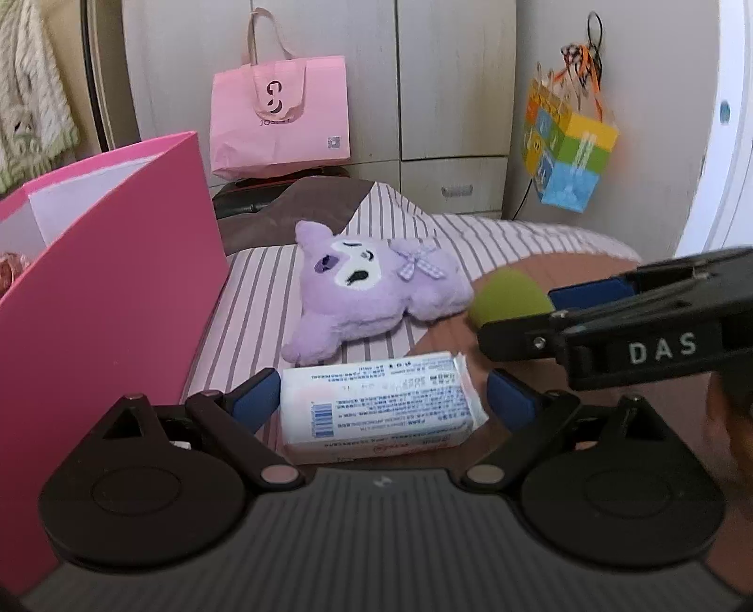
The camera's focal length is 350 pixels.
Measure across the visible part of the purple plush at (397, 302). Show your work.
True size ≈ 9.1 cm
Opposite edges: (301, 292), (461, 310)
Apparent size = √((461 - 301)² + (310 - 292)²) = 161 px
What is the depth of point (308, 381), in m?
0.146
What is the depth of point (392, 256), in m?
0.197
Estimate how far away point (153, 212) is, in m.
0.140
